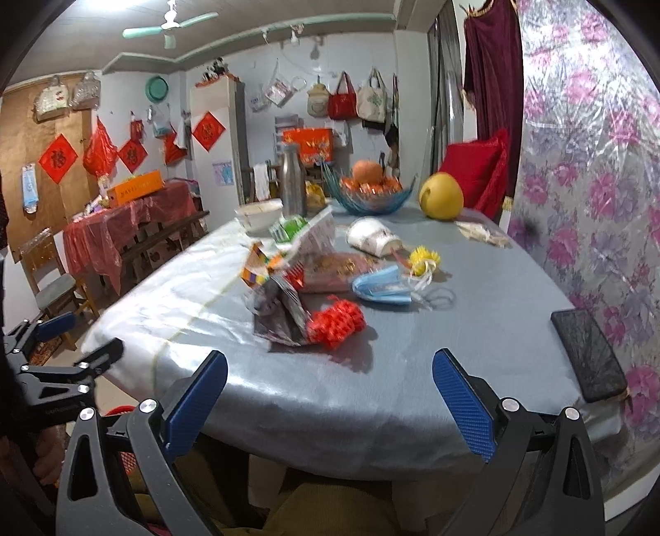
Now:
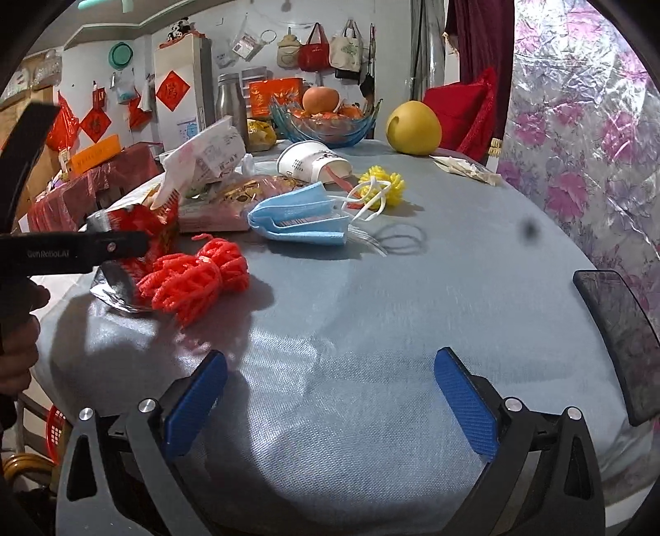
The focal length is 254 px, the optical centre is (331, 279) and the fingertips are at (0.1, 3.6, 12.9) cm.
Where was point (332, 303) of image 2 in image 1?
[408, 337]
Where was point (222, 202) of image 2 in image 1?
[331, 273]
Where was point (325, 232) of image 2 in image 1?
[399, 297]
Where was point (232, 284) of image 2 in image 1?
[355, 327]
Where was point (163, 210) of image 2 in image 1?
[299, 276]
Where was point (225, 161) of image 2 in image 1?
[324, 239]
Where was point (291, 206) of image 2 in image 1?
[379, 280]
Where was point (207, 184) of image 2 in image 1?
[306, 253]
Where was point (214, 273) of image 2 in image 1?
[351, 320]
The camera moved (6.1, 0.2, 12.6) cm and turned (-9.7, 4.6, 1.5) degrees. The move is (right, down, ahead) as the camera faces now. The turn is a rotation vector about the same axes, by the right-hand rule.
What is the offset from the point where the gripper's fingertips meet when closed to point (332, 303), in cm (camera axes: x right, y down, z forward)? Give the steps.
Match in image 1: (408, 337)
Lens distortion: too large to triangulate
Depth by eye ~ 13.5 cm
Right of the camera = (x - centre x) * depth / focal length = (332 - 331) * 13.5 / 254 = 0.1 cm
Down from the camera = (y - centre y) * depth / focal length = (303 - 279) * 13.5 / 254 = 1.3 cm
From the fingertips = (right, down, depth) - fingertips = (0.1, 1.3, 13.5) - (0.1, 3.6, 12.9) = (0.0, -2.3, 0.6) cm
Is that point where the fingertips would close? no
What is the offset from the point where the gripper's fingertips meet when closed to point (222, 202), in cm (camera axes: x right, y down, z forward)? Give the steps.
Match in image 1: (331, 273)
Lens distortion: too large to triangulate
Depth by eye ~ 18.6 cm
Right of the camera ~ -8.9 cm
Down from the camera ~ -6.3 cm
From the fingertips = (right, down, depth) - fingertips = (-8.9, -6.3, 18.6) - (0.1, 3.6, 12.9) = (-9.0, -9.9, 5.7) cm
Is that point where the fingertips would close? no
